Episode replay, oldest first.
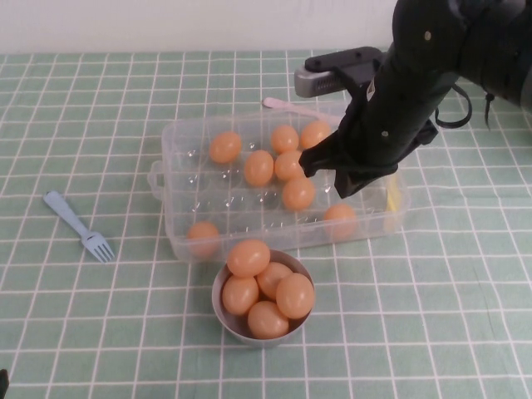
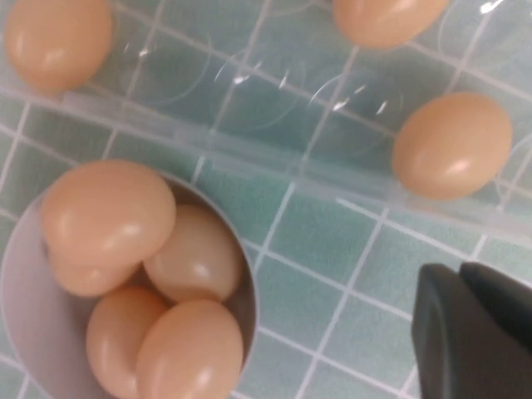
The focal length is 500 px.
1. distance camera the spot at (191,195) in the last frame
Around 9 in.
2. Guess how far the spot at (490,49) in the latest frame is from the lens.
Around 9 in.
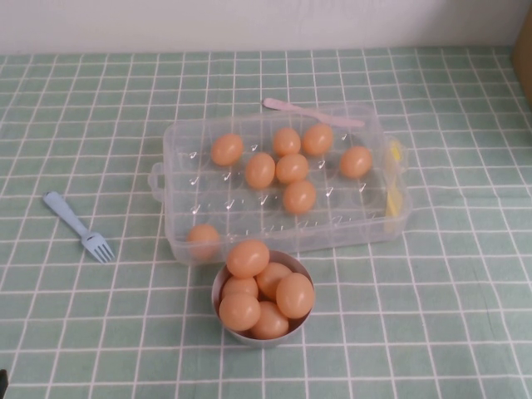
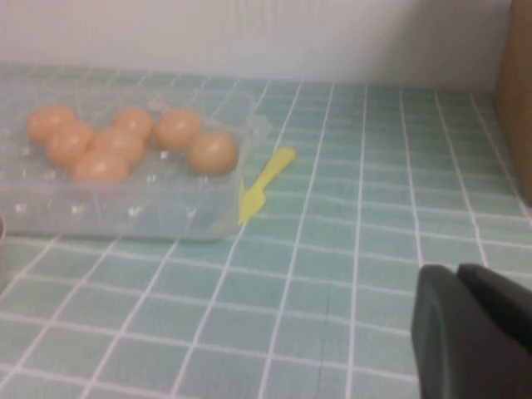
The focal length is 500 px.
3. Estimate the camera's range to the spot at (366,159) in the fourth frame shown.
Around 21 in.
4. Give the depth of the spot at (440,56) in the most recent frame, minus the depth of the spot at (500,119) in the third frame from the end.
19 in.
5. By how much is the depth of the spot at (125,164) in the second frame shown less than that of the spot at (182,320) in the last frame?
5 in.
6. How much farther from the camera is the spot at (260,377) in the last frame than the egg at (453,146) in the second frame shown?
4 in.
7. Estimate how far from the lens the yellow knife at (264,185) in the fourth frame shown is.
Around 19 in.
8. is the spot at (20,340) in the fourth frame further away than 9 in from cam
Yes.
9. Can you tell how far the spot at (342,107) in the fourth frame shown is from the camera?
Around 26 in.
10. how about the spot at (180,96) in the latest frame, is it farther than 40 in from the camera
No.
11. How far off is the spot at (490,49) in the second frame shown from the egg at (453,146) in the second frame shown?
Around 3 in.
